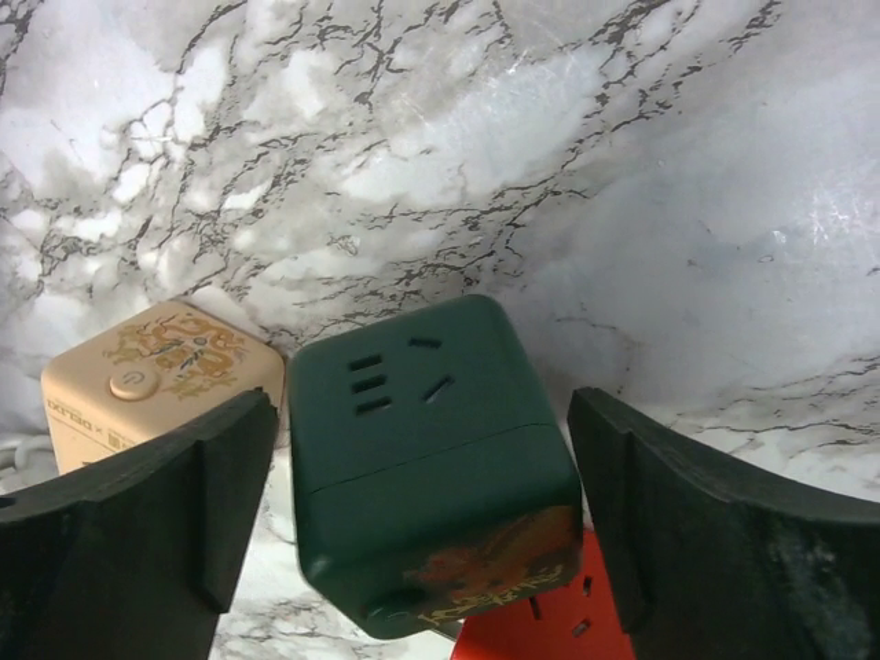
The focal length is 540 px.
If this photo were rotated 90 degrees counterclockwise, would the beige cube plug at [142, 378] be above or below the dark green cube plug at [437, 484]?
below
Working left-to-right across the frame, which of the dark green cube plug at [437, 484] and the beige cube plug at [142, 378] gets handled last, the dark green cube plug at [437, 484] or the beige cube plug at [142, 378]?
the dark green cube plug
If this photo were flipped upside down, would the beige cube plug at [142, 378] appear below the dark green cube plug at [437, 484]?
yes
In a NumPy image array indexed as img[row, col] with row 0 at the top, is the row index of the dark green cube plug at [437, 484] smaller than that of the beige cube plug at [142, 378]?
no
